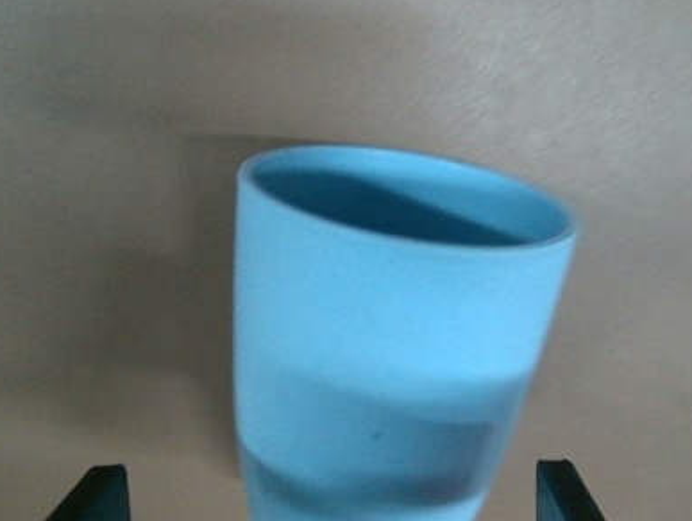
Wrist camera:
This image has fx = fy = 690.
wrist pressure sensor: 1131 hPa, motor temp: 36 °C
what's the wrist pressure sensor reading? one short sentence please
the wrist pressure sensor reads 1131 hPa.
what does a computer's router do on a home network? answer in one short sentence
it passes data between the devices at home and the internet.
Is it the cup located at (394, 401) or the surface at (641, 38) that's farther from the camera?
surface at (641, 38)
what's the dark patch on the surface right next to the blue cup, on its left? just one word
shadow
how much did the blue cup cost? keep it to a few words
can't tell from a photo
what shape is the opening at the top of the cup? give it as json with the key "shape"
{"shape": "round"}
